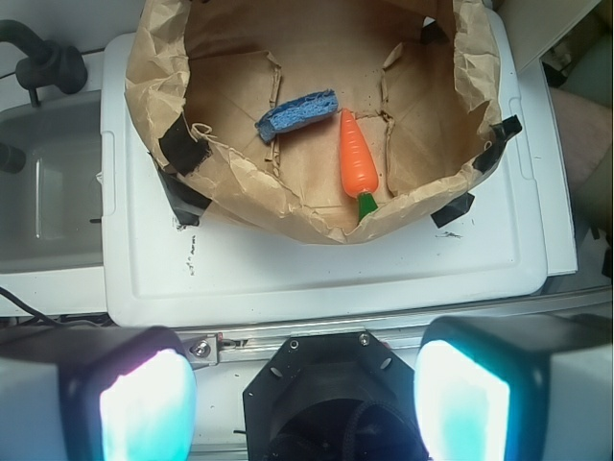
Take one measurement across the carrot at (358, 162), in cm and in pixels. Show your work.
True span ~ 2.6 cm
Opposite edges: (341, 168), (371, 158)
Span in the image = sqrt((371 - 341)**2 + (168 - 158)**2) = 32 px
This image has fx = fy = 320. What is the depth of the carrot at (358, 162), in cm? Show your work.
Depth = focal length * true span / span in the image = 320 * 2.6 / 32 = 26.0 cm
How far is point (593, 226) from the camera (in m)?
0.28
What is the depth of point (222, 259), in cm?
29.4
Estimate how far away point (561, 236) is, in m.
0.28
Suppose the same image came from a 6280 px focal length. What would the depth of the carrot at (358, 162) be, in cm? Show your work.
Depth = focal length * true span / span in the image = 6280 * 2.6 / 32 = 510.2 cm
